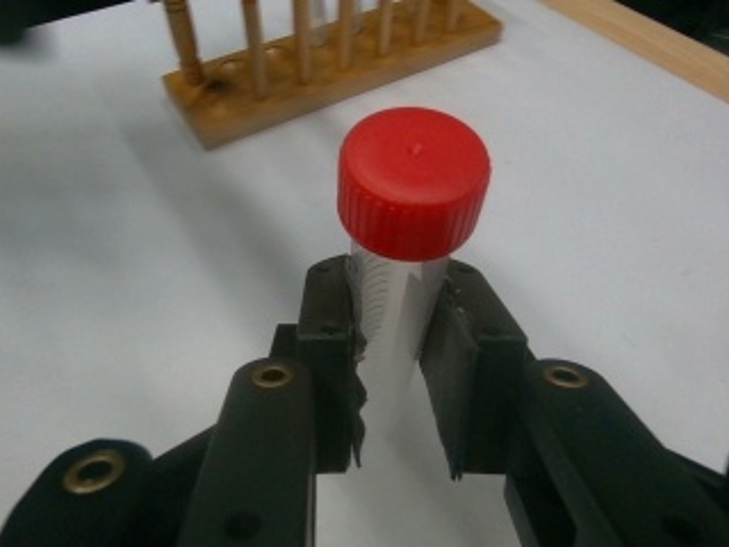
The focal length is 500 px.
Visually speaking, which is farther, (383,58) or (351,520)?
(383,58)

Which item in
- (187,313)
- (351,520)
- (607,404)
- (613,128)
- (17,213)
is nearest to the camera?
(607,404)

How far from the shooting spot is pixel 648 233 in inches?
10.74

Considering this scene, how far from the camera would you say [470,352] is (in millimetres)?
75

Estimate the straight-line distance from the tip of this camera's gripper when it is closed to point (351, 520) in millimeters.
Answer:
110

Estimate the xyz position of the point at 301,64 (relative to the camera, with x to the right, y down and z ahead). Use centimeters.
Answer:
(-3.9, -13.0, 30.7)

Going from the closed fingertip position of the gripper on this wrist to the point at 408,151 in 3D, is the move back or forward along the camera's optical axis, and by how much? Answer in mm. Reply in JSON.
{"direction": "back", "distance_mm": 54}

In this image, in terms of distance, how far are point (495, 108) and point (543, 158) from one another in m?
0.053

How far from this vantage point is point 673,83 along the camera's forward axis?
357 millimetres

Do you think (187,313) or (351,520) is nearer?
(351,520)

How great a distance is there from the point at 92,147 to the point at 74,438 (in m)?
0.184

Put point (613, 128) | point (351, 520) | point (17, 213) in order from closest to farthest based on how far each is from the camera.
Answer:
1. point (351, 520)
2. point (17, 213)
3. point (613, 128)

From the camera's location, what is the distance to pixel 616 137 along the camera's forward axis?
1.048ft

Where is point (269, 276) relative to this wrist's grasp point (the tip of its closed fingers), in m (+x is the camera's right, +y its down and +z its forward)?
(-0.051, -0.005, 0.133)

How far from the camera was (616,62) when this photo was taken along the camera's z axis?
36.9cm

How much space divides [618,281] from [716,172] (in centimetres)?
11.7

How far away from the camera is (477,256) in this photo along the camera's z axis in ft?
0.852

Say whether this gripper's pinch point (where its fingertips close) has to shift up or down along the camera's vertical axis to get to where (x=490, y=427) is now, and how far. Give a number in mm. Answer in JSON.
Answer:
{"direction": "down", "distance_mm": 18}

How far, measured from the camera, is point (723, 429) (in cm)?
21.1

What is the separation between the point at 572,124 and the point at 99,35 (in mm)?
353

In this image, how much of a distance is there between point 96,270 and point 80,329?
0.113 feet

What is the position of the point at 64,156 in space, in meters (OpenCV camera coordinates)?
(-0.182, -0.071, 0.290)

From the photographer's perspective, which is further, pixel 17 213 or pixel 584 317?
pixel 17 213

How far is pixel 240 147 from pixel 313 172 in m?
0.051

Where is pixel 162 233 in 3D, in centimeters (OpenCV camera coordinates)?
(-10.7, -2.1, 25.8)

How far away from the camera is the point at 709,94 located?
1.148 feet

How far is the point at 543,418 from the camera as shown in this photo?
0.064 meters
